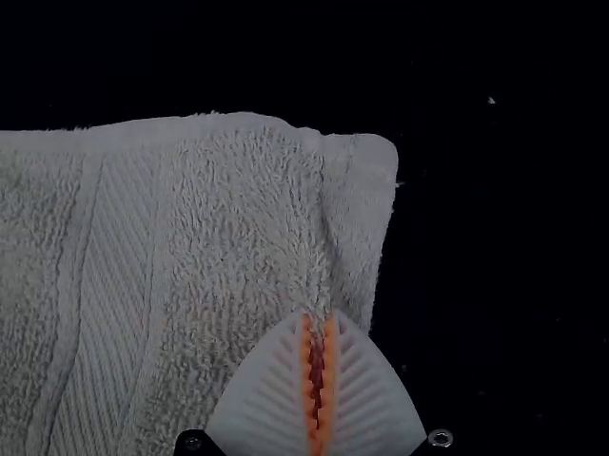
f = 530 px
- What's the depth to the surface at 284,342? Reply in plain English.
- Seen from the camera, the surface at 284,342 lies at a depth of 11.9 cm.
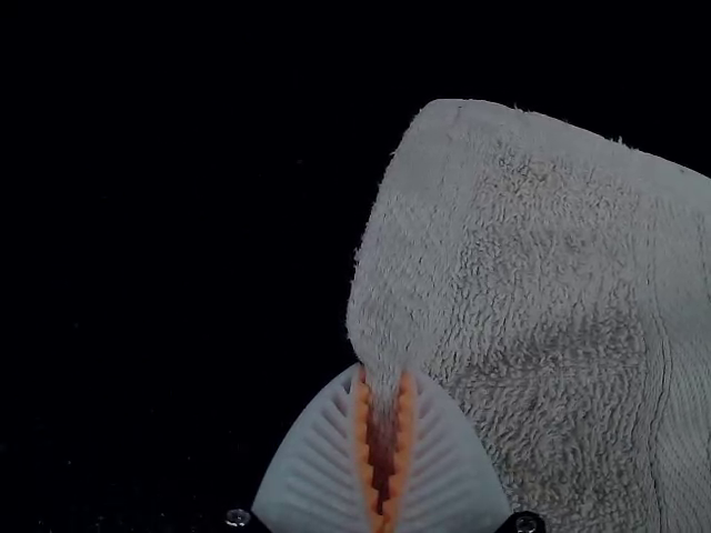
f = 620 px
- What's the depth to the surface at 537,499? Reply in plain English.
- Seen from the camera, the surface at 537,499 lies at a depth of 13.8 cm.
